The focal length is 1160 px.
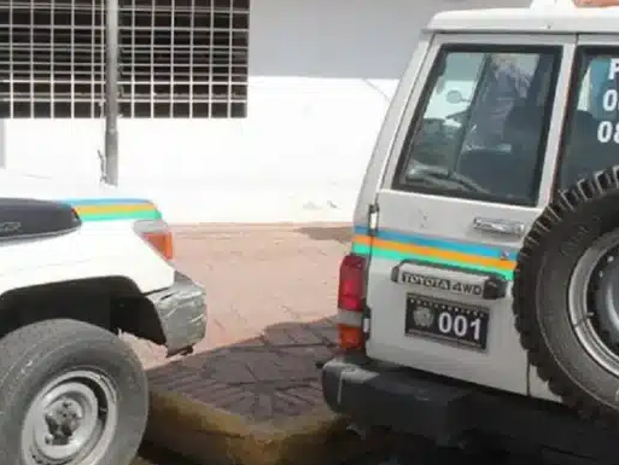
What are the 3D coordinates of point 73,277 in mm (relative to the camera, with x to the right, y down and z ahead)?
(-905, 172, 4399)

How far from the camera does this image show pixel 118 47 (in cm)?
1018

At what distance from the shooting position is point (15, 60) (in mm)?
10229

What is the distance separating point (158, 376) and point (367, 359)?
6.12ft

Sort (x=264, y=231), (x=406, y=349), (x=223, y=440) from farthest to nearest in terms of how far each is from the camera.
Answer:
1. (x=264, y=231)
2. (x=223, y=440)
3. (x=406, y=349)

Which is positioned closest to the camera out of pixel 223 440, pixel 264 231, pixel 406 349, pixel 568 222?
pixel 568 222

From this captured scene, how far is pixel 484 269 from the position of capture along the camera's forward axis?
4.00 meters

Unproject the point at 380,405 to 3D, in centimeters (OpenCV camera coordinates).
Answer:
(25, 61, 416)

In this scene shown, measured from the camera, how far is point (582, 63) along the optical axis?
12.9ft

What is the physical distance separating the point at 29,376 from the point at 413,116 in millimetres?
1697

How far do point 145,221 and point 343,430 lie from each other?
1.31m

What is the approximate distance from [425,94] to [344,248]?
5.97 metres

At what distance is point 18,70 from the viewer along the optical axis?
10266 millimetres

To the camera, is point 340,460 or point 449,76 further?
point 340,460

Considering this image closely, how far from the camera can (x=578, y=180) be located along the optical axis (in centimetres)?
387

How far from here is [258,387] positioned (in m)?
5.82

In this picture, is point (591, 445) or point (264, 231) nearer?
point (591, 445)

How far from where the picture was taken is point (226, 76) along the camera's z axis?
10.9 metres

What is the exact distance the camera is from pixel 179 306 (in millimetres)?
4825

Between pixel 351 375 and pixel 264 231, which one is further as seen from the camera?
pixel 264 231

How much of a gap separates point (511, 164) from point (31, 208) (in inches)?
68.7

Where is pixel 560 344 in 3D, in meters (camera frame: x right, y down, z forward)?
(0.75, 0.34, 3.59)

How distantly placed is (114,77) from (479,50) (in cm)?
575
